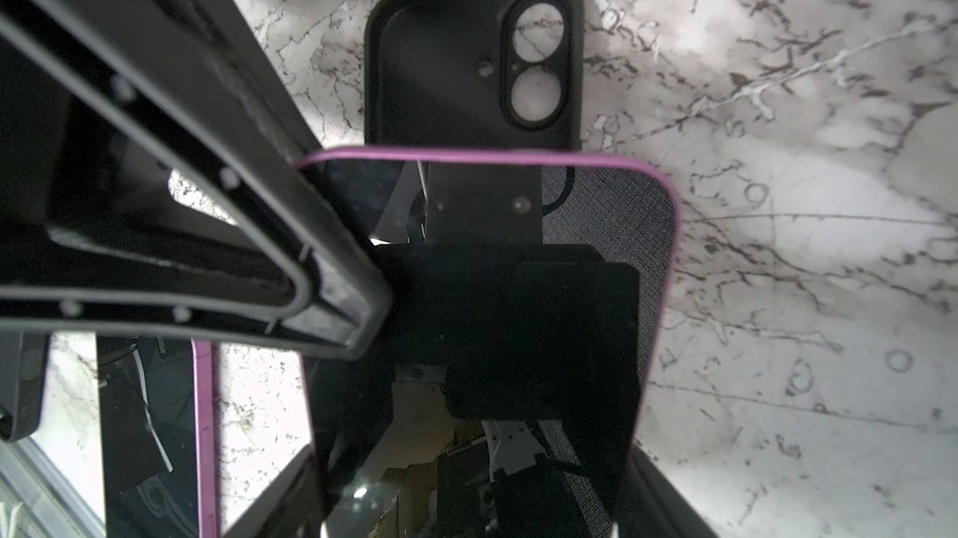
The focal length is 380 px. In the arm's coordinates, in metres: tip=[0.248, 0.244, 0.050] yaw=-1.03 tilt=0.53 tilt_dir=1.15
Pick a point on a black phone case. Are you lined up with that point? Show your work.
Black phone case: pixel (444, 59)
Going straight down, the gripper lands at: (468, 467)
Error right in the picture ≈ -0.021 m
Error up in the picture ≈ 0.111 m
Picture right, in the arm's axes = (cos(yaw), sin(yaw)) = (cos(-1.03), sin(-1.03)) = (0.515, -0.857)
Picture up, in the arm's axes = (-sin(yaw), cos(yaw)) = (0.857, 0.515)
Move = error right × picture right + error up × picture up = -0.021 × (0.515, -0.857) + 0.111 × (0.857, 0.515) = (0.084, 0.075) m
Target = tip + move = (0.248, 0.244) + (0.084, 0.075) = (0.332, 0.319) m
Length of the move = √(0.084² + 0.075²) = 0.113 m
Lined up (within 0.02 m)? 0.113 ≥ 0.02, so no
